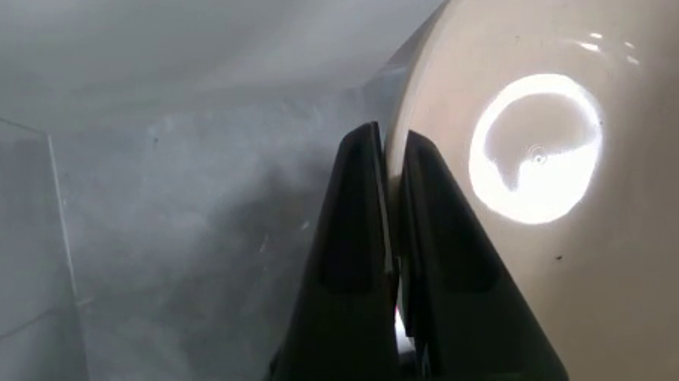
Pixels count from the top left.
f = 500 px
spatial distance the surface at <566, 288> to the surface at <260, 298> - 611 mm
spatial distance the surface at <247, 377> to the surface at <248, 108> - 399 mm
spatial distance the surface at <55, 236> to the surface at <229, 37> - 448 mm
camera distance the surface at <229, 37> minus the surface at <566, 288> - 205 mm
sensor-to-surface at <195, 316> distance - 720 mm
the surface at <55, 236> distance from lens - 663 mm
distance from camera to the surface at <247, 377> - 745 mm
